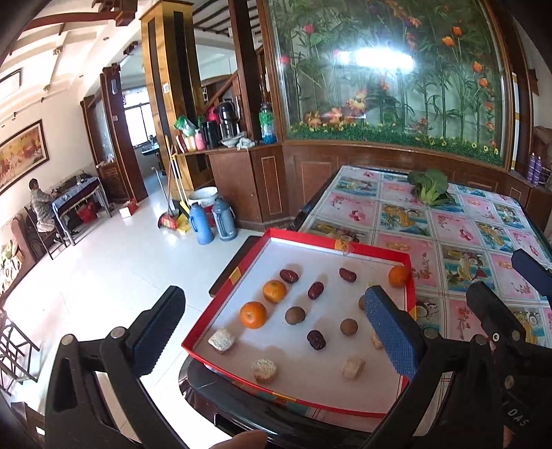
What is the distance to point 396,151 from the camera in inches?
45.37

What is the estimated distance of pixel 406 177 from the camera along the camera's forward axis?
640mm

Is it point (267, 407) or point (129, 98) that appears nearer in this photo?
point (267, 407)

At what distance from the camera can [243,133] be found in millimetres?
1584

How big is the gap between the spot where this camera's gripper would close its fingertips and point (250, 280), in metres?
0.209

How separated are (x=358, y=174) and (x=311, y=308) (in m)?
0.573

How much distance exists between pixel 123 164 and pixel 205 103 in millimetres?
1911

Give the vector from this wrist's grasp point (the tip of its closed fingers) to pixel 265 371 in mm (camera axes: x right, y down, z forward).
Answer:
(-9, 120, 61)

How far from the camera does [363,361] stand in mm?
184

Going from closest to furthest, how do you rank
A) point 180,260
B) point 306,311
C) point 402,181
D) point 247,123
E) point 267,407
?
1. point 267,407
2. point 306,311
3. point 402,181
4. point 247,123
5. point 180,260

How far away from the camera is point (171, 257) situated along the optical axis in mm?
1691

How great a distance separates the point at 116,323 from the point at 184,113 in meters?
1.919

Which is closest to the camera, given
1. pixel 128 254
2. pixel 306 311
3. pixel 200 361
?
pixel 200 361

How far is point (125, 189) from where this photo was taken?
2.975 metres

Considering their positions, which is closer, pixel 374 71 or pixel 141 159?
pixel 374 71

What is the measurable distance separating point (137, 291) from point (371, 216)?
167.0 centimetres

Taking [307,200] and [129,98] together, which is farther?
[129,98]

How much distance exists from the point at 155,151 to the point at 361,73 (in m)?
3.790

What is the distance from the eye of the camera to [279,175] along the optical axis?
1634 millimetres

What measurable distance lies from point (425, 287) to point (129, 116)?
5322 mm

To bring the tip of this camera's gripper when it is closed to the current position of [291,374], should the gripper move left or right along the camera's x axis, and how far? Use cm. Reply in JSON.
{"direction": "right", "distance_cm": 2.0}

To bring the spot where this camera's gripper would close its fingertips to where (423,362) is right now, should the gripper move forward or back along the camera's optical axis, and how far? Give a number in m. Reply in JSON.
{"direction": "back", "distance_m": 0.082}

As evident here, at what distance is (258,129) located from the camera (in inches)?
60.42

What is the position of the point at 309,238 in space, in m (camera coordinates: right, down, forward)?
(0.065, 0.019, 0.379)

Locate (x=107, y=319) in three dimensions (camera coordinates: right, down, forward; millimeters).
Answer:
(-1241, 688, 1107)

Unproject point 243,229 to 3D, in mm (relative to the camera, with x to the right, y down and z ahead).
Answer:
(-276, 17, 1923)

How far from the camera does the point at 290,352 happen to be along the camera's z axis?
0.735 feet
